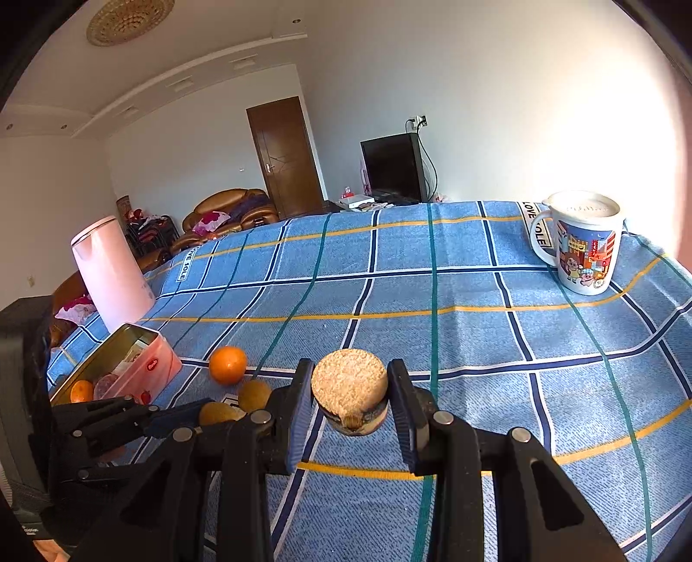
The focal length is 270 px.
What's the as-the-crow-flies distance from the surface at (203, 195) to the surface at (175, 348) in m?
About 4.25 meters

Estimate how far from the lens the surface at (397, 451) is. I need it in m.
About 0.14 meters

What's the range from the camera to the surface at (270, 100) in m?
About 3.30 meters

Where along the depth axis is the surface at (495, 276), counting from the camera in m?
About 0.28 meters

If you stretched a string from the surface at (387, 201) straight to the surface at (495, 276), how long would it be in m?
About 1.73 meters

Is the surface at (203, 195) in front of the surface at (387, 201), as seen from the camera? Write 1 for yes and 0 for no.
0

Check: the surface at (162, 198) nearer than 5 meters to camera? Write 1 for yes and 0 for no.
1

